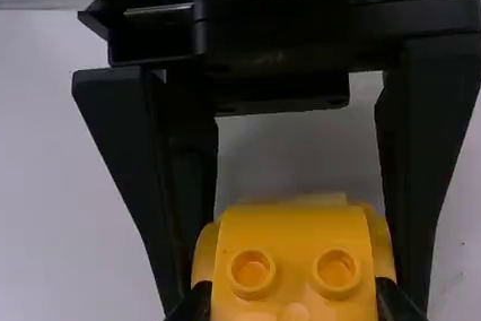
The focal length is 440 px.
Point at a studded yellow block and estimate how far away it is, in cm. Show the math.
Position in the image: (290, 267)
Edge pixels: (211, 304), (375, 304)
Apparent span = 375 - 211 = 164 px
Real span ≈ 3.1 cm
Distance = focal length · real span / apparent span = 440 · 3.1 / 164 = 8.3 cm
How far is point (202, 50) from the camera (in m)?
0.102
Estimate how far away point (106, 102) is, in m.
0.103
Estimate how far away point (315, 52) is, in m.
0.102
